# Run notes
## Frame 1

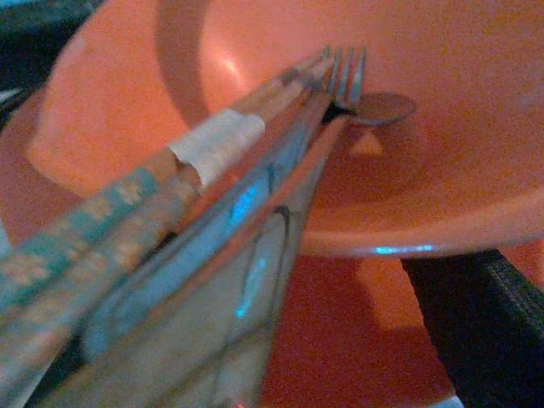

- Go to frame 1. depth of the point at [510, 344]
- Approx. 0.059 m
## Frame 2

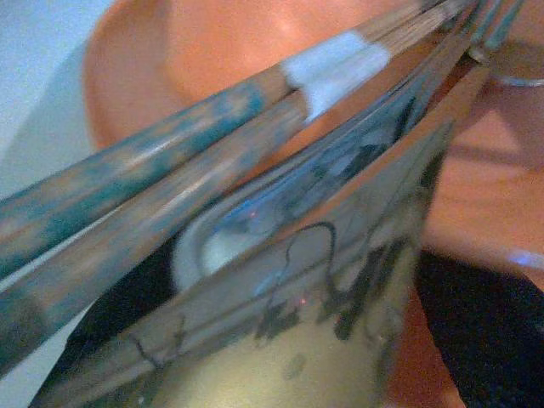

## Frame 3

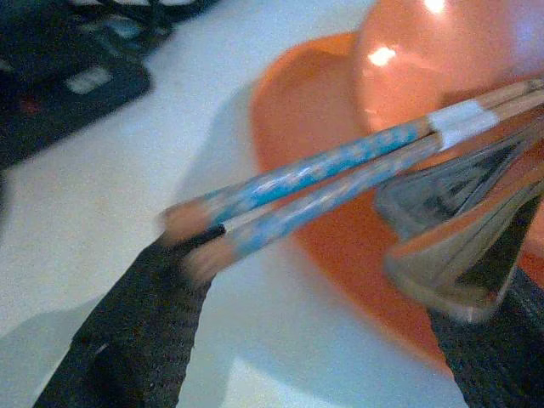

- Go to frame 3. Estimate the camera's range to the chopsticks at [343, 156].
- Approx. 0.086 m
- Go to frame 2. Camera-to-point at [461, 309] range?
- Approx. 0.066 m
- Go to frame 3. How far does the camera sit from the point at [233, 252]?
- Approx. 0.073 m
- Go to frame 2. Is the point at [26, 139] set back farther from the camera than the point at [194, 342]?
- Yes
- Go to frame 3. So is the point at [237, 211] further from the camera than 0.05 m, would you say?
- Yes
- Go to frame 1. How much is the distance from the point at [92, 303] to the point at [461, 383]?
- Approx. 0.073 m
